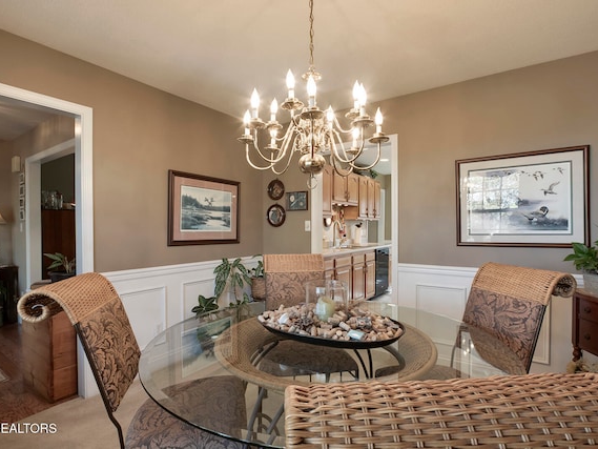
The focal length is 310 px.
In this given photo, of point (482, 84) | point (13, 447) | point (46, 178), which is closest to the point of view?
point (13, 447)

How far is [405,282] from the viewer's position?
9.69 ft

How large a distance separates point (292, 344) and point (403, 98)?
2532mm

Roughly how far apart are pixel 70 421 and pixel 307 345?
1781mm

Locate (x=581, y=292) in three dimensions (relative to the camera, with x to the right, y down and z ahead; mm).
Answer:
(1845, 446, 2014)

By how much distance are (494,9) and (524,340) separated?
5.90ft

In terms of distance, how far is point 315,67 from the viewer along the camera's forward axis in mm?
2394

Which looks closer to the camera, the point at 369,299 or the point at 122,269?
the point at 122,269

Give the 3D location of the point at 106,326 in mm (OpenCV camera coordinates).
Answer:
(-769, 407, 1221)

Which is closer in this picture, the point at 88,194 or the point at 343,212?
the point at 88,194

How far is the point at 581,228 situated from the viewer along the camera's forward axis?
2.24m

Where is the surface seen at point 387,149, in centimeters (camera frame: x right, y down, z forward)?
(139, -118, 485)

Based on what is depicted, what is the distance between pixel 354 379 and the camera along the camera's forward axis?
1211 millimetres

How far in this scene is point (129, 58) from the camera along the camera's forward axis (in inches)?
89.5

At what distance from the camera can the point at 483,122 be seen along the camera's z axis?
8.55ft

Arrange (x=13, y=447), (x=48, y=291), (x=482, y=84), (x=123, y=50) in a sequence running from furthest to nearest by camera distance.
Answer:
(x=482, y=84) > (x=123, y=50) > (x=13, y=447) > (x=48, y=291)

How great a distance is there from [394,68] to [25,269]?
4.94 metres

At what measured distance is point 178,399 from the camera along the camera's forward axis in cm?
105

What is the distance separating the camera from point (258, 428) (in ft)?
3.50

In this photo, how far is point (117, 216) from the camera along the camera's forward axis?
2.49 meters

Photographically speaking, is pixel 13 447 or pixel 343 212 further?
pixel 343 212

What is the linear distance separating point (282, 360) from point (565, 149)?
2.54 meters

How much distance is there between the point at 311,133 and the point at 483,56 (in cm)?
166
